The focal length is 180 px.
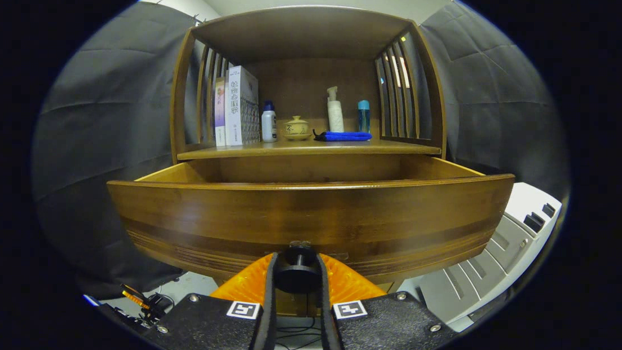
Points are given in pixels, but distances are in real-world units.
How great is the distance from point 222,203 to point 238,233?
35 mm

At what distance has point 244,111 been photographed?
43.6 cm

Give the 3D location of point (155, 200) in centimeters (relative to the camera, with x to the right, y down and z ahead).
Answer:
(-16.4, 3.0, 14.2)

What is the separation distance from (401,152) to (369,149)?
2.55 inches

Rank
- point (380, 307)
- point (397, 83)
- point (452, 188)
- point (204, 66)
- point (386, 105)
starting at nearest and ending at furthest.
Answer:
1. point (380, 307)
2. point (452, 188)
3. point (204, 66)
4. point (397, 83)
5. point (386, 105)

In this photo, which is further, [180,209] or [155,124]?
[155,124]

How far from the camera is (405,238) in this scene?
0.154m

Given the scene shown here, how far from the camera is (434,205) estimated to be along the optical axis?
14.5 centimetres

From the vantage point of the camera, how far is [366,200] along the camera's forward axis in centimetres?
14.2

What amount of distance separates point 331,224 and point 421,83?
137.5 centimetres

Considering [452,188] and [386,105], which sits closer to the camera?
[452,188]

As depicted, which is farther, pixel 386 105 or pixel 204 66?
pixel 386 105

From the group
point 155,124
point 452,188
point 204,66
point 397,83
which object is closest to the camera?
point 452,188

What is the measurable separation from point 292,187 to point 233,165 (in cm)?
34.2

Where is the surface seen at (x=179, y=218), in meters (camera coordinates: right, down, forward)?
(-0.130, 0.049, 0.146)

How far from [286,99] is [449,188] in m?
0.602

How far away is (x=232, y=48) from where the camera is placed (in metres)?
0.404

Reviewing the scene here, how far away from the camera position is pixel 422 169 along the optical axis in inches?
13.20

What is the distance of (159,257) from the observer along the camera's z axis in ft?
0.510

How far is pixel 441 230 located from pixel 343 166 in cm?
29.5

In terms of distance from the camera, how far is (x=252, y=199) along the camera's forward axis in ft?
0.464

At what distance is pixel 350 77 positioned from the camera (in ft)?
1.897

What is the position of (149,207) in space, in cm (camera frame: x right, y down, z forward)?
(-17.9, 4.1, 14.4)
